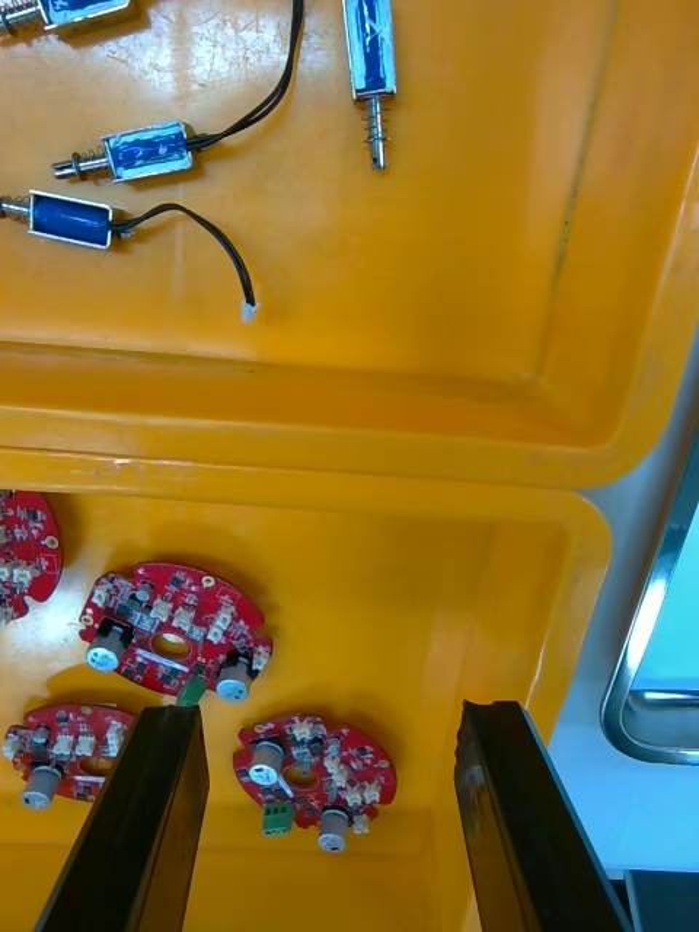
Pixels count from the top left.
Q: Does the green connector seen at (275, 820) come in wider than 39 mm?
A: No.
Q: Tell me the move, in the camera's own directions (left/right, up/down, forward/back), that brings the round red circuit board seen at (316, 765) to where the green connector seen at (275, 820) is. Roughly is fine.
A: Left by 24 mm, down by 38 mm, forward by 12 mm.
